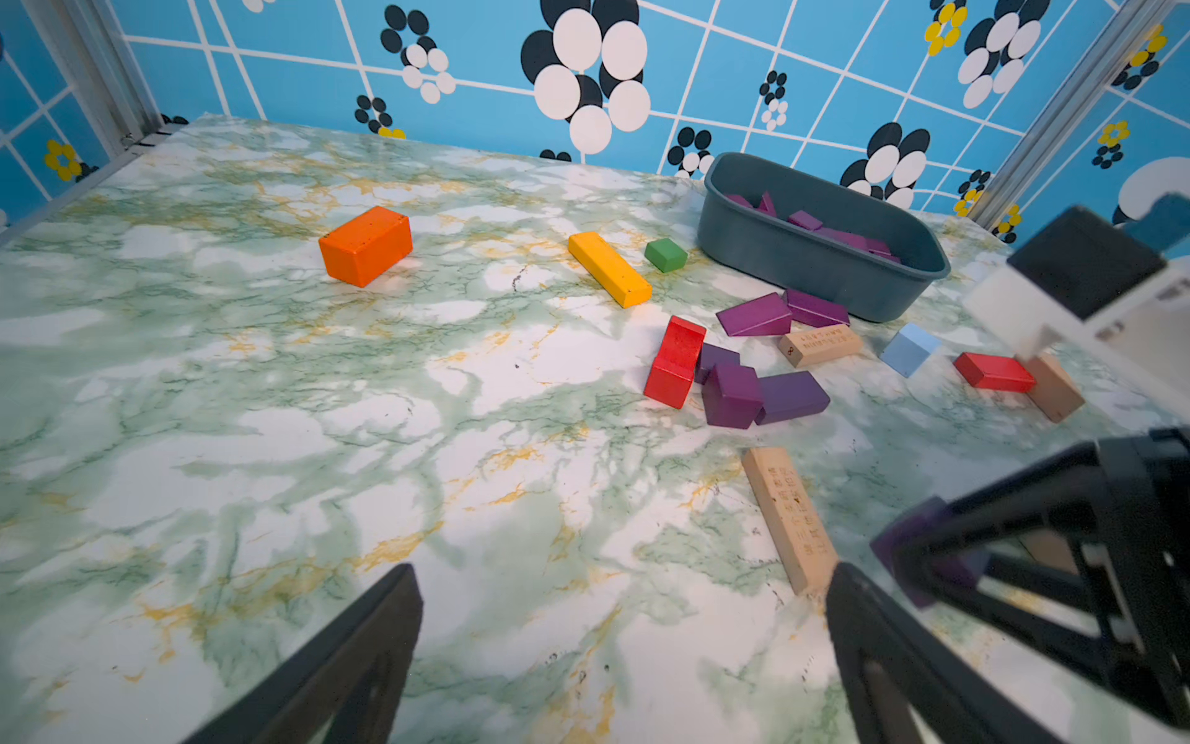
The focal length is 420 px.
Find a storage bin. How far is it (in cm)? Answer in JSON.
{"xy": [797, 263], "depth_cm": 40.2}
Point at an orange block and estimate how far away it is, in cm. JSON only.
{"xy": [365, 245], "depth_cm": 29.7}
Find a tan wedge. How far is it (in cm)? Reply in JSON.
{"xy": [1052, 387], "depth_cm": 37.0}
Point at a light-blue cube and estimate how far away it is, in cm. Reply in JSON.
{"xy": [908, 348], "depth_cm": 36.1}
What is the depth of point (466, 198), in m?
0.429
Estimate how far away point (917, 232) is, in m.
0.461
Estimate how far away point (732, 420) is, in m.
0.281
